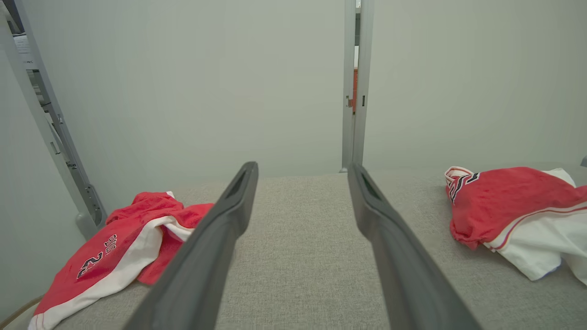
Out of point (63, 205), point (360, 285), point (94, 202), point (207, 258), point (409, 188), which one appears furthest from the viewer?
point (94, 202)

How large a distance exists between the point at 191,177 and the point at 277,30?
58.8 cm

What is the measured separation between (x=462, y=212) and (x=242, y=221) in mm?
320

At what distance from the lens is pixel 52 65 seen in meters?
0.67

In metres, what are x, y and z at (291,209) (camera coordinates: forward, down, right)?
(0.382, 0.088, -0.002)

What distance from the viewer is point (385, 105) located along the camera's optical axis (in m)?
0.74

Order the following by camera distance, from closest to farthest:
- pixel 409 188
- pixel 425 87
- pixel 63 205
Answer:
pixel 409 188
pixel 63 205
pixel 425 87

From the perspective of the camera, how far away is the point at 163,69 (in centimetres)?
68.6

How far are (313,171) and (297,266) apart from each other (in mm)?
565

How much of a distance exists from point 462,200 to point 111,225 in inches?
20.54

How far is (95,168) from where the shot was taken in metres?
0.81

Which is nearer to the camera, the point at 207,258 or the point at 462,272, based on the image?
the point at 207,258

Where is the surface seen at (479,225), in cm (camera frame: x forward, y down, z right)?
(25.8, 8.0, 22.1)

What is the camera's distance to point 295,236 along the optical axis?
0.32 metres

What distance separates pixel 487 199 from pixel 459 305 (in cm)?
29.9

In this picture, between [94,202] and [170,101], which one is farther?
[94,202]

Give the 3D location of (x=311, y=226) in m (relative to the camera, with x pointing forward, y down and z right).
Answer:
(0.341, 0.104, 0.027)

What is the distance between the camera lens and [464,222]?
0.27 meters

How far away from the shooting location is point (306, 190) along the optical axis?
446 mm

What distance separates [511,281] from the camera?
0.777 ft

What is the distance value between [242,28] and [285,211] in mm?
559

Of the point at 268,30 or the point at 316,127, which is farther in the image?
the point at 316,127

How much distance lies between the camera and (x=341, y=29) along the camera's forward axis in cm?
65.6
